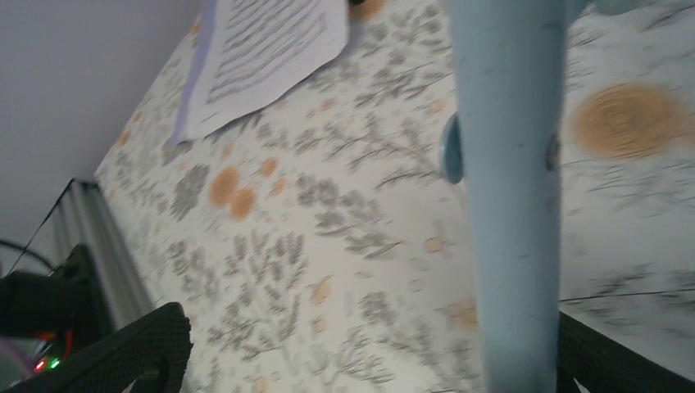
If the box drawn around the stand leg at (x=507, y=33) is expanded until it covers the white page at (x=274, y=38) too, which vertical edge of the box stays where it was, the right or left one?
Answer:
right
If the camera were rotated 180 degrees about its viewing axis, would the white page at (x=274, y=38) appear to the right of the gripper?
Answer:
yes
